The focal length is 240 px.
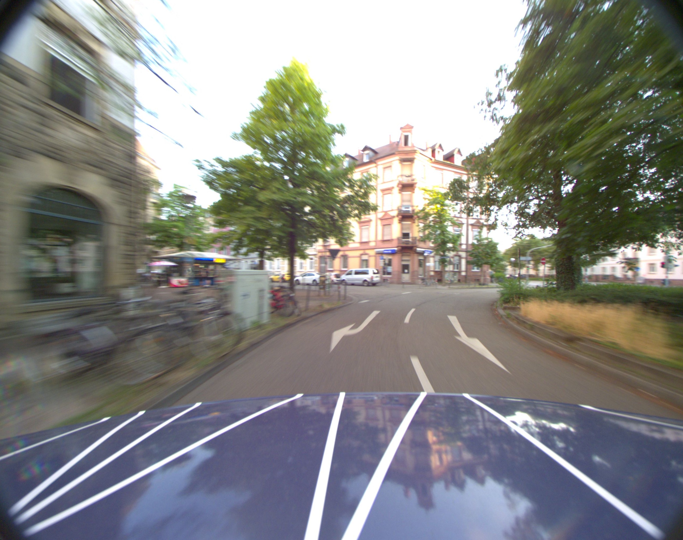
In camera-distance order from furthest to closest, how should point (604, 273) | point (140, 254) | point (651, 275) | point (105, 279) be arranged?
point (604, 273) > point (651, 275) > point (140, 254) > point (105, 279)

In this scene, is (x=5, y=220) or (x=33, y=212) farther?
(x=33, y=212)

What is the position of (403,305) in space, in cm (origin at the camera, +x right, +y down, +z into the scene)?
(295, 162, 1170)

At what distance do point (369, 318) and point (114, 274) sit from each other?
7959 mm

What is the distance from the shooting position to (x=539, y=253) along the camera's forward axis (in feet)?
207

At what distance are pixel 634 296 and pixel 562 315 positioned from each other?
17.8 feet

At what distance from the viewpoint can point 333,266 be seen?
122 ft

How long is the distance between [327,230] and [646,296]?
1359cm

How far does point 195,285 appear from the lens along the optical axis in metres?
21.5

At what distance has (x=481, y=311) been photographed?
34.1 feet

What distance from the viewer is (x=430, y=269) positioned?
3074cm

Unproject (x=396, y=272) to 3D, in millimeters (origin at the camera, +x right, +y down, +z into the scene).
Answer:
(6456, -66, 28956)

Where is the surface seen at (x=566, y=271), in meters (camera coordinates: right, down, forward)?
(11.27, -0.04, 12.09)

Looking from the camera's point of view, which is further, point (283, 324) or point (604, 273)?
point (604, 273)

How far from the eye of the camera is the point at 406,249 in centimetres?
2861

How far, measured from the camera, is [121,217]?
285 inches

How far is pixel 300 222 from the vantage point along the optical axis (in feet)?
32.8

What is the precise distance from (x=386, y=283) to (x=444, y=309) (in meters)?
15.1

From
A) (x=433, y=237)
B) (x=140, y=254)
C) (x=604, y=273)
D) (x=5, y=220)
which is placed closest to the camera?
(x=5, y=220)

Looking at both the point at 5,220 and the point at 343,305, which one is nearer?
the point at 5,220

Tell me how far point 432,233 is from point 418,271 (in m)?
5.44

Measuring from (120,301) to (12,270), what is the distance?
7.12 ft

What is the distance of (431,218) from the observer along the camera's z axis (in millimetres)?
30716
